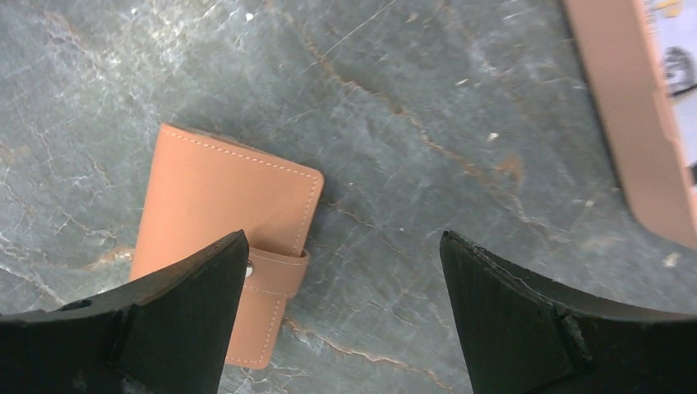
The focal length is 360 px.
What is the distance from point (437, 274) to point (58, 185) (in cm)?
20.1

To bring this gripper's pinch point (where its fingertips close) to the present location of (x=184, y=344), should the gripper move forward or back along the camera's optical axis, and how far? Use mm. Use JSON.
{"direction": "back", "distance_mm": 57}

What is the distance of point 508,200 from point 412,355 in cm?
10.8

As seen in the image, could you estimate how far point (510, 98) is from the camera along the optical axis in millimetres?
182

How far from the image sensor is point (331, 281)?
19.7cm

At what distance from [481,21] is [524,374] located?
158 mm

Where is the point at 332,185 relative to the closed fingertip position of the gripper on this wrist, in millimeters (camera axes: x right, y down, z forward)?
(-6, -24, 35)

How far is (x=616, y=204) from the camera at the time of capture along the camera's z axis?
20.3 centimetres

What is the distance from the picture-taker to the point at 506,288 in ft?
0.292

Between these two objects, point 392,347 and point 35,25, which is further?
point 392,347

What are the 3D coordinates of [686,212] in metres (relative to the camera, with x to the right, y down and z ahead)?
(0.157, 0.006, 0.162)

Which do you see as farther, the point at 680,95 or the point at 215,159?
the point at 680,95

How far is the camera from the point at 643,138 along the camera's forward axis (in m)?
0.164

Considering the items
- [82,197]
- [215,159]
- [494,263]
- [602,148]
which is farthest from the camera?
[602,148]

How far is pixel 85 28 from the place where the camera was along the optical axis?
15.6 cm

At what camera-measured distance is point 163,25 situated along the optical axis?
15.9 cm

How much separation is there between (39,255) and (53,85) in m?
0.085

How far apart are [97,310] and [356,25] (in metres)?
0.152

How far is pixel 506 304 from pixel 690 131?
0.181 m

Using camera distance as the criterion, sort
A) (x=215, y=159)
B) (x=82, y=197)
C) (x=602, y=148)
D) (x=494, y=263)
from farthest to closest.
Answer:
1. (x=602, y=148)
2. (x=82, y=197)
3. (x=215, y=159)
4. (x=494, y=263)

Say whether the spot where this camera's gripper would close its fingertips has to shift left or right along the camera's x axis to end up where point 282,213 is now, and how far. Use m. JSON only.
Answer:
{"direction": "left", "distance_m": 0.027}

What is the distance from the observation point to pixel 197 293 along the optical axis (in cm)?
10.0

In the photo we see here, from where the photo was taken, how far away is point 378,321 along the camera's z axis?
206 millimetres

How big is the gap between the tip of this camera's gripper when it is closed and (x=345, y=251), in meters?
0.046

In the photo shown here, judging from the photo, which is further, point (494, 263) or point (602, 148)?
point (602, 148)

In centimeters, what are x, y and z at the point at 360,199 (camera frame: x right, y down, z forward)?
(0.7, 0.1, 18.7)

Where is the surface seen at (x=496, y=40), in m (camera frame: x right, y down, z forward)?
(0.074, -0.078, 0.174)
